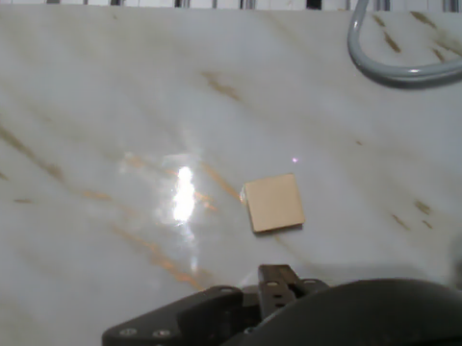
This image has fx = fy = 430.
Is the tiny tan block near [272, 192]'s width bigger than 1 centimetre? Answer yes or no. Answer: yes
Please tell me the depth of the tiny tan block near [272, 192] as seen from the camera. Roughly is fine. Answer: about 25 centimetres
